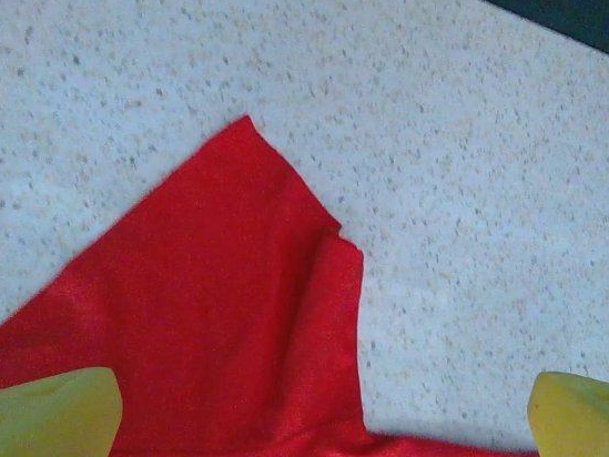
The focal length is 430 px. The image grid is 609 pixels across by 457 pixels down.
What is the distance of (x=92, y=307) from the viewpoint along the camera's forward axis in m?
0.218

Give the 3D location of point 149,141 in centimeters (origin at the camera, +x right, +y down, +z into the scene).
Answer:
(-8.6, -4.8, 24.1)

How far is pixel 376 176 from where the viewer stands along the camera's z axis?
10.97 inches

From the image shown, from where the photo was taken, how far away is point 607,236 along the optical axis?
0.330 m

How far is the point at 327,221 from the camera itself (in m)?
0.260

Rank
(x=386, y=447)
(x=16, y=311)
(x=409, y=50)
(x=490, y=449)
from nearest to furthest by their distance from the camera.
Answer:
(x=16, y=311) < (x=386, y=447) < (x=490, y=449) < (x=409, y=50)

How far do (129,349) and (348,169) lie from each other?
16.2 cm

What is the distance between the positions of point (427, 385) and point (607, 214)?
20.8 centimetres

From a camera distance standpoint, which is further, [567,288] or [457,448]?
[567,288]

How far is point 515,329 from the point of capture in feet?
0.959

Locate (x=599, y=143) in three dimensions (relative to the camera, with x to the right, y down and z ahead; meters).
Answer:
(0.240, -0.069, 0.342)

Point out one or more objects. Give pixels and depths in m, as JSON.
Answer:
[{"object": "sleeve", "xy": [240, 324], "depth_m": 0.225}]

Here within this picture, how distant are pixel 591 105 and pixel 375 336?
0.880 ft

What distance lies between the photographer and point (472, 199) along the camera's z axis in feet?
0.977

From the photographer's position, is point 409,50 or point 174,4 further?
point 409,50

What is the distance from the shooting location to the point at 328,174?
0.884 feet

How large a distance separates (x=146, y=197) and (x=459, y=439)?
0.240 metres

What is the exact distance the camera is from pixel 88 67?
0.238 m
